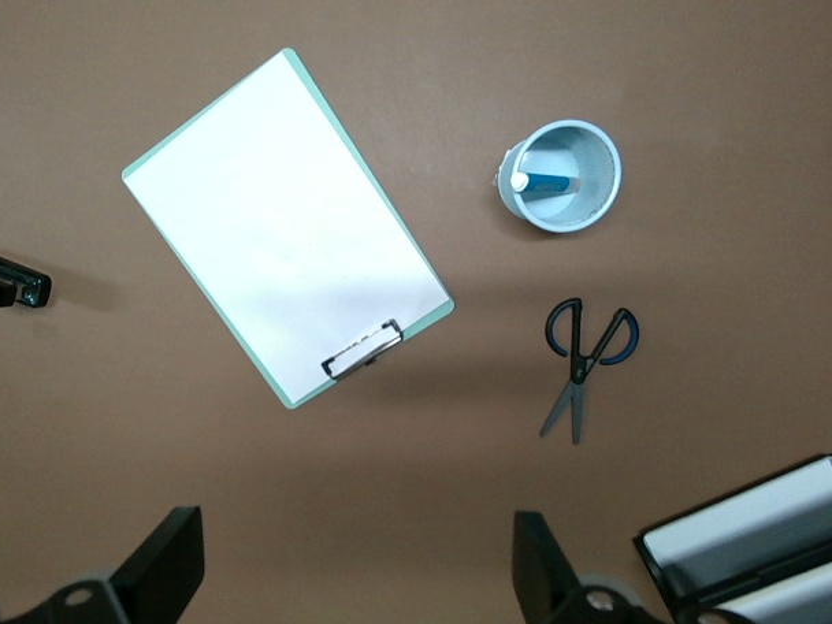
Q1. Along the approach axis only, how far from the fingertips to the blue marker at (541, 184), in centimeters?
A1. 30.1 centimeters

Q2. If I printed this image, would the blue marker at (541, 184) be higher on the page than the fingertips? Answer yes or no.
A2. yes

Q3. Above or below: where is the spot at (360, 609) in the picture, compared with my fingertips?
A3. below

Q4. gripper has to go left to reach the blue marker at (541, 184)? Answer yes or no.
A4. no

